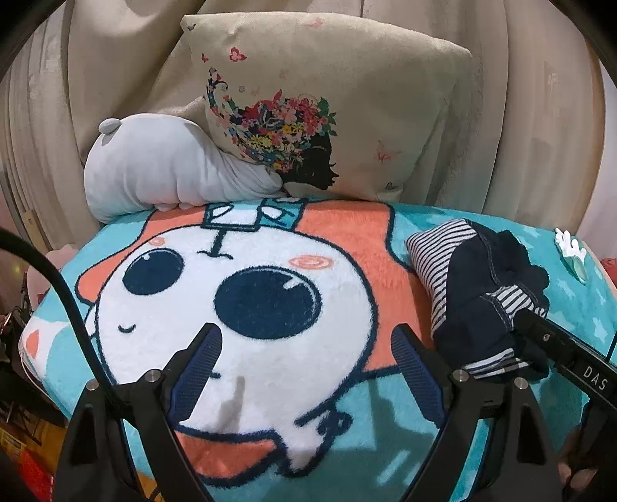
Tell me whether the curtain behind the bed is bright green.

No, the curtain is beige.

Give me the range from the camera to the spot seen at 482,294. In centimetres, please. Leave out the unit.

14.5

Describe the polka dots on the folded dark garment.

The folded dark garment has white stripes rather than polka dots.

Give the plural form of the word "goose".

Geese

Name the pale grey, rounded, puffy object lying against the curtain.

A plush pillow

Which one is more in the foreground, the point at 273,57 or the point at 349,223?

point at 273,57

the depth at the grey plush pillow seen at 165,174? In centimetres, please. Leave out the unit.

31.9

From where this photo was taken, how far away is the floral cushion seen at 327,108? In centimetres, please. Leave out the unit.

23.9

